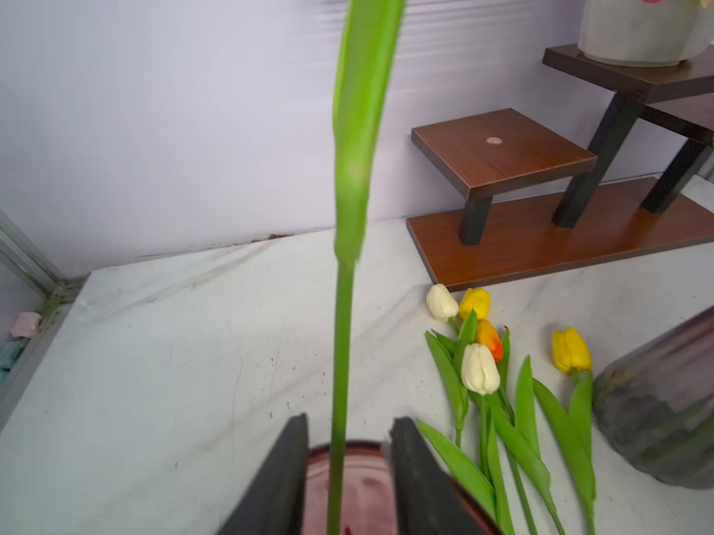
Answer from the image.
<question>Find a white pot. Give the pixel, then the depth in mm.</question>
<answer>column 645, row 33, 279 millimetres</answer>
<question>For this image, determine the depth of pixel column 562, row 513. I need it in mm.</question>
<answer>259</answer>
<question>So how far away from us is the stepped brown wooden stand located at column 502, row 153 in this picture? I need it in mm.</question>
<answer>342</answer>
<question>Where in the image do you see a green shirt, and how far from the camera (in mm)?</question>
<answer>not in view</answer>
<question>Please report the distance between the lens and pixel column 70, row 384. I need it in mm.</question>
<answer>361</answer>
